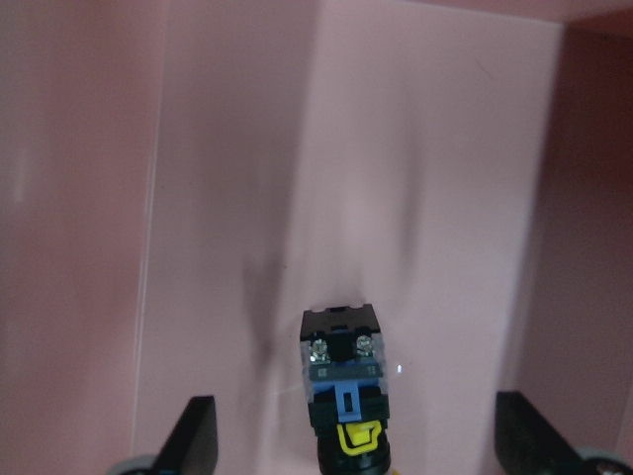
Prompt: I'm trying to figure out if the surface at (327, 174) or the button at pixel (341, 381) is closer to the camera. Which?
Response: Looks like the button at pixel (341, 381).

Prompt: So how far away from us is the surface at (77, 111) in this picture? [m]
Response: Maybe 0.138 m.

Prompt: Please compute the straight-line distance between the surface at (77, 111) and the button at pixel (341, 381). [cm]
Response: I get 12.2 cm.

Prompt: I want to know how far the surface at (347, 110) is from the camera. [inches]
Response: The surface at (347, 110) sits about 7.2 in away.

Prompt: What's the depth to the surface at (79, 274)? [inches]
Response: 5.9 in or so.

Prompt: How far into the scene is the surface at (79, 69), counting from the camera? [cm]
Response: The depth is 13.6 cm.

